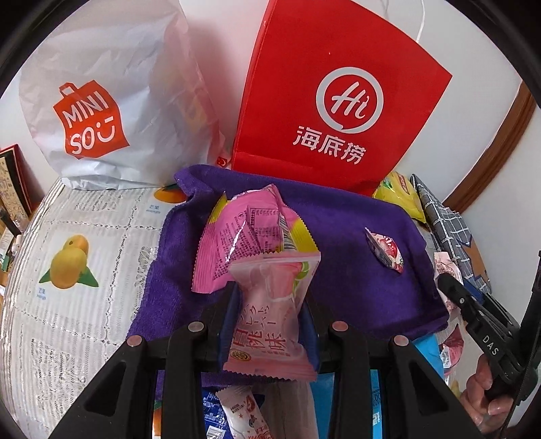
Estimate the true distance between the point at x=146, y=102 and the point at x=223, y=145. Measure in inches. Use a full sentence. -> The distance of the point at x=146, y=102 from the point at x=223, y=145 is about 6.5 inches.
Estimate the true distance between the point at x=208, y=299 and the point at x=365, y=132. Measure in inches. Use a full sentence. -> The distance of the point at x=208, y=299 from the point at x=365, y=132 is about 9.8 inches.
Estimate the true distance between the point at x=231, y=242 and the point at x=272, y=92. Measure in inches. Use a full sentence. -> The distance of the point at x=231, y=242 from the point at x=272, y=92 is about 6.2 inches.
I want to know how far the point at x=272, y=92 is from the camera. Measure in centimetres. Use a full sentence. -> From where the picture was taken, the point at x=272, y=92 is about 17.8 centimetres away.
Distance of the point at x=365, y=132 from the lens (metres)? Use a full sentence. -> Looking through the camera, the point at x=365, y=132 is about 0.212 metres away.
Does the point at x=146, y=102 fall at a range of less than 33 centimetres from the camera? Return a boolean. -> true
